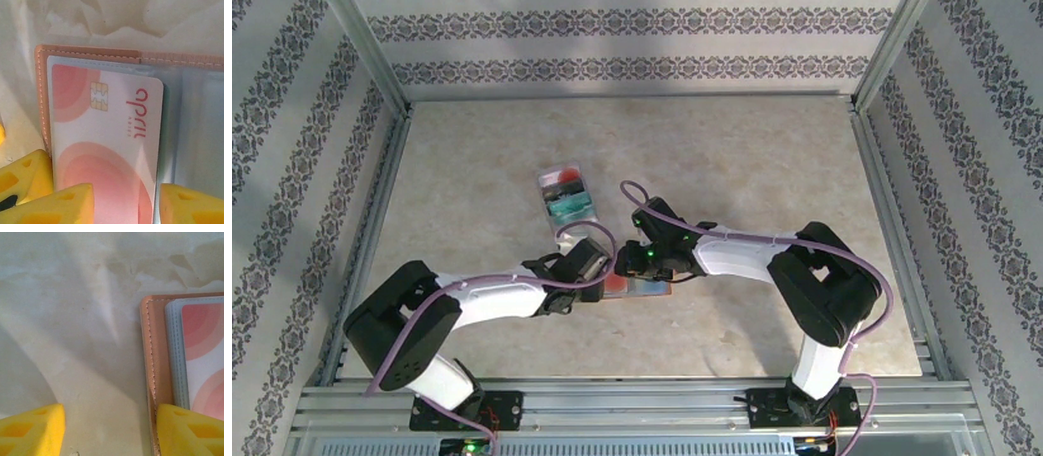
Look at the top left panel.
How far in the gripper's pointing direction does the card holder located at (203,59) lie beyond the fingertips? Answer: That'd be 1.7cm.
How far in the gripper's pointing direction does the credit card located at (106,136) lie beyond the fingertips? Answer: That'd be 1.6cm.
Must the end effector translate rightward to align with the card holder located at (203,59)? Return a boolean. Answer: true
